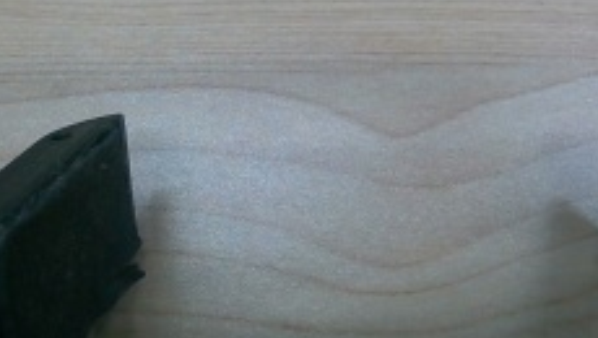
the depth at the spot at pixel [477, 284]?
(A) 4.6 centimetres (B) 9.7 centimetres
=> B
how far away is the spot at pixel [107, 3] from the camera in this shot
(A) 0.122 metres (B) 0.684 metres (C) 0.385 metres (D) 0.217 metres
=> A
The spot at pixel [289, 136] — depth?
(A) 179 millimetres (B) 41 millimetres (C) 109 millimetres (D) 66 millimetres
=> C
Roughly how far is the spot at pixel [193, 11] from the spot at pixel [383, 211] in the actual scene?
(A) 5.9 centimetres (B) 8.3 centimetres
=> A
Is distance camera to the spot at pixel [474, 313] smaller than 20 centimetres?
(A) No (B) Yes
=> B
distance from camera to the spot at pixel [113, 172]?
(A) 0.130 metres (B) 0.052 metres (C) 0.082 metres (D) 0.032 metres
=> C
